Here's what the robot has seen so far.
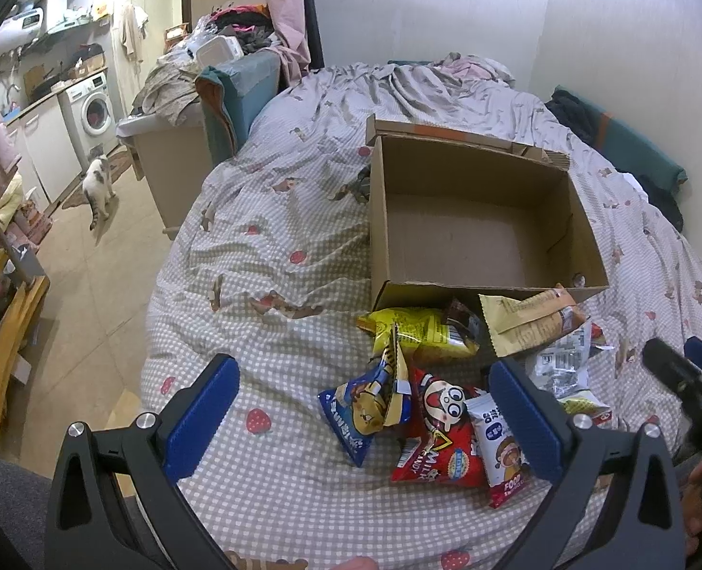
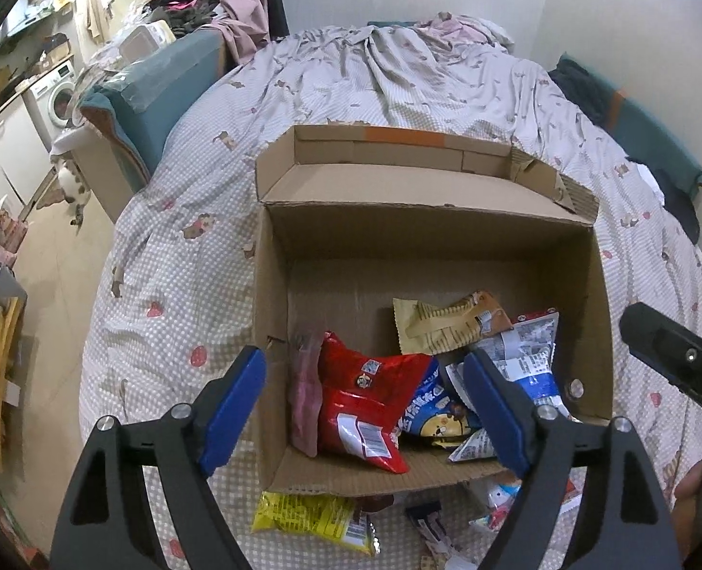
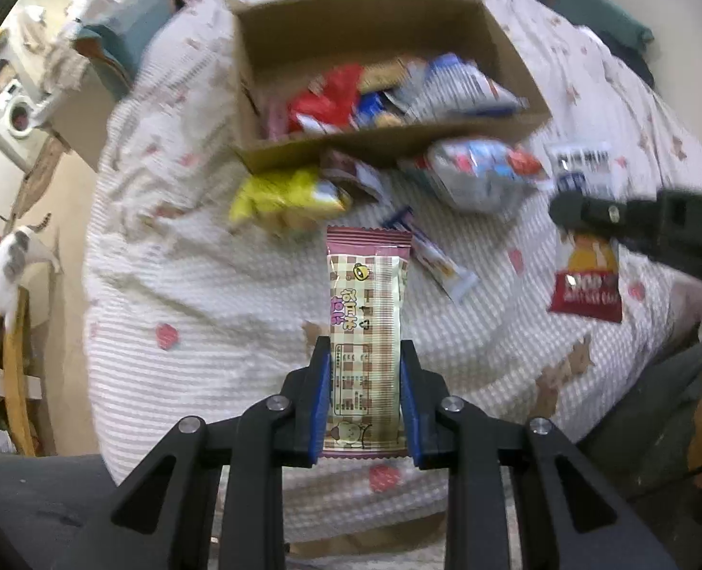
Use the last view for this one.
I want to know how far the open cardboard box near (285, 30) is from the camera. 9.1 inches
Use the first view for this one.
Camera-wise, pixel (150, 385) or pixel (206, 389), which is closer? pixel (206, 389)
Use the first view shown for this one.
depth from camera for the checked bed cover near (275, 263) 14.2 inches
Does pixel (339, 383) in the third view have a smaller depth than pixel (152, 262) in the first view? yep
